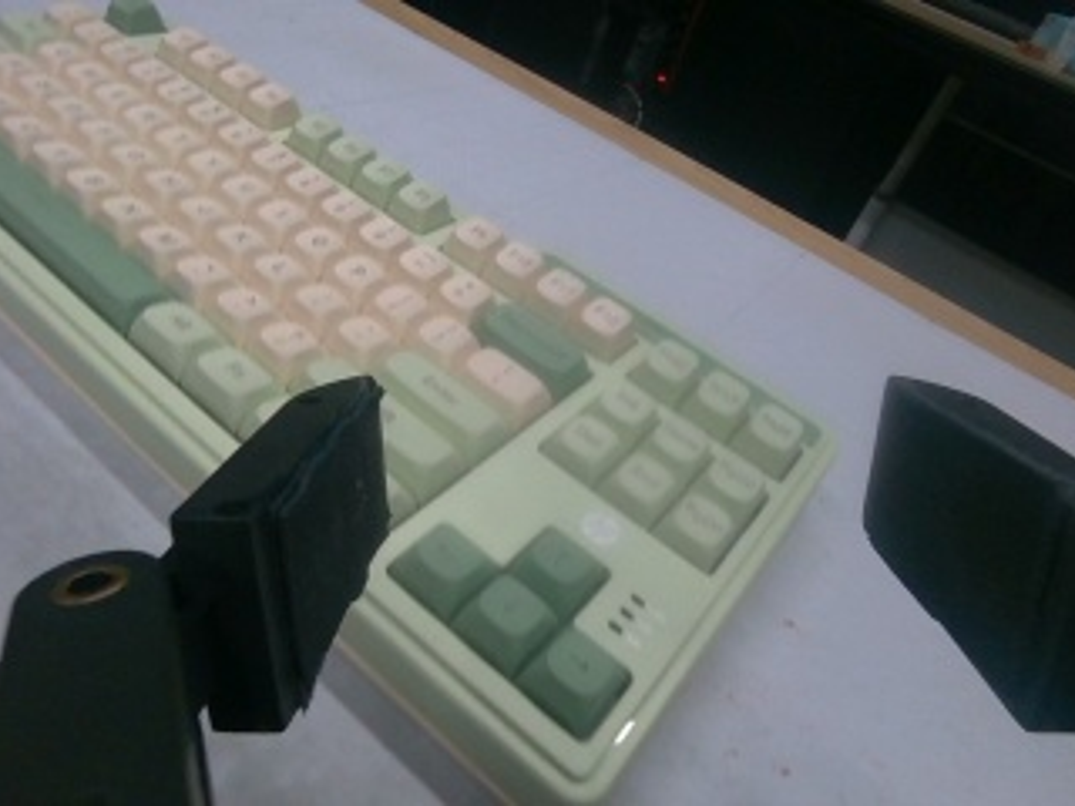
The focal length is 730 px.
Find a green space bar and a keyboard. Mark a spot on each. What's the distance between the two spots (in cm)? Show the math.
Green space bar: pixel (78, 250), depth ≈ 20.6 cm
Keyboard: pixel (223, 260), depth ≈ 22.6 cm
Difference in the image plane ≈ 3.2 cm
Depth difference = 22.6 − 20.6 = 2.0 cm
Distance = √(difference in the image plane² + depth difference²) = √(3.2² + 2.0²) = 3.8 cm
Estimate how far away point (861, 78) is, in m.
1.526
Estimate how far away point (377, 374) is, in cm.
20.6
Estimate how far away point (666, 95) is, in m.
1.831
